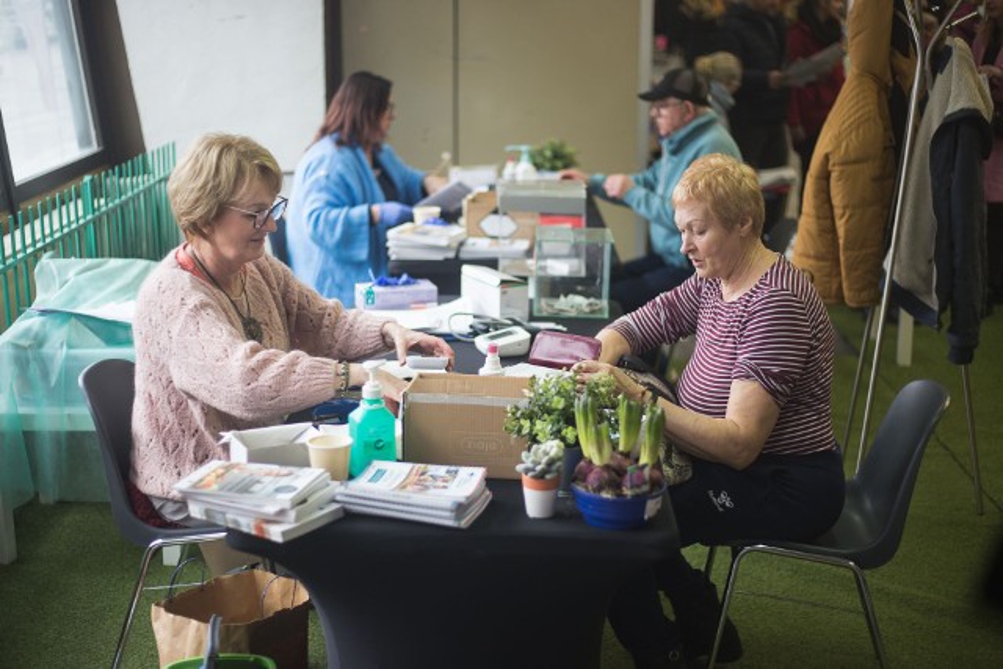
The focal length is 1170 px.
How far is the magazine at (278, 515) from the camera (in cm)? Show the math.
Endpoints: (189, 514), (333, 500)
Real size ≈ 24.7 cm
Apparent size = √((333 - 189)² + (514 - 500)²) = 145 px
Depth = focal length · real size / apparent size = 1170 · 24.7 / 145 = 199.3 cm
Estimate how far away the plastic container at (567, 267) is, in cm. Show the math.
Endpoints: (571, 227), (571, 318)
Real size ≈ 29.3 cm
Apparent size = 318 - 227 = 91 px
Depth = focal length · real size / apparent size = 1170 · 29.3 / 91 = 376.7 cm
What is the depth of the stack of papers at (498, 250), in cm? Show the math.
Endpoints: (459, 249), (530, 248)
Real size ≈ 26.4 cm
Apparent size = √((530 - 459)² + (249 - 248)²) = 71 px
Depth = focal length · real size / apparent size = 1170 · 26.4 / 71 = 435.0 cm
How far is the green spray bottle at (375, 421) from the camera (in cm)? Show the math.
Endpoints: (366, 365), (369, 465)
Real size ≈ 19.0 cm
Apparent size = √((369 - 366)² + (465 - 365)²) = 100 px
Depth = focal length · real size / apparent size = 1170 · 19.0 / 100 = 222.3 cm
